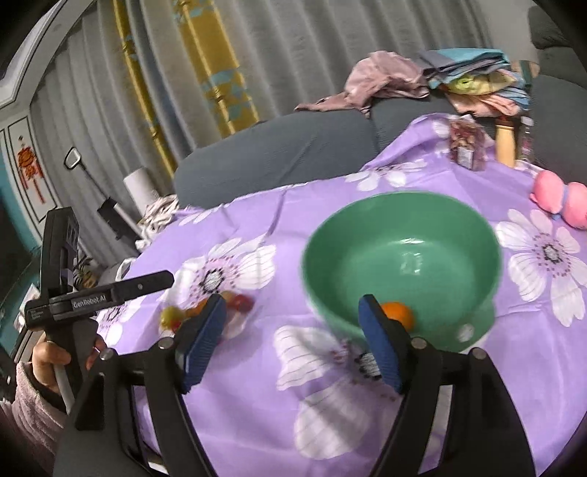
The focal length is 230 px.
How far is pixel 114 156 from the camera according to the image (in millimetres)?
1130

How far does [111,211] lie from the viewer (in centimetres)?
112.5

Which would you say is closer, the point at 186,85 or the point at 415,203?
the point at 415,203

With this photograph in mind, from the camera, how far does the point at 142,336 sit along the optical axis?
0.28 metres

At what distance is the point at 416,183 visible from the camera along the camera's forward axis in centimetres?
41.0

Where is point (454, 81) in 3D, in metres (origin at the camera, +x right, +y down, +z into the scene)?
(0.421, -0.419, 0.366)

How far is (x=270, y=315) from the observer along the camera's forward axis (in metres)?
0.26

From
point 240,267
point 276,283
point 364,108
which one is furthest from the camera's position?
point 364,108

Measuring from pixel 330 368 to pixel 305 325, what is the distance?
60mm

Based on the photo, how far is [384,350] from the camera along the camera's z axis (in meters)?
0.08

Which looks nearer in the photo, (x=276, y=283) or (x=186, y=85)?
(x=276, y=283)

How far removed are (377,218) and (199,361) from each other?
27.0 cm

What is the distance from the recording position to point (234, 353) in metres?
0.24

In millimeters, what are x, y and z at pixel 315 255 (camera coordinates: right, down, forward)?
(23, 17, 252)

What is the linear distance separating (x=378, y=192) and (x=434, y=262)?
0.23 metres

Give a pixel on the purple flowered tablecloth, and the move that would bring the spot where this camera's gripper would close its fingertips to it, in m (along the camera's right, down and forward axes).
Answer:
(256, 396), offset (-0.039, 0.116, 0.050)

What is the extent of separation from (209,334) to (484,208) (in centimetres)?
44.8

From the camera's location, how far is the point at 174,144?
1.03 meters
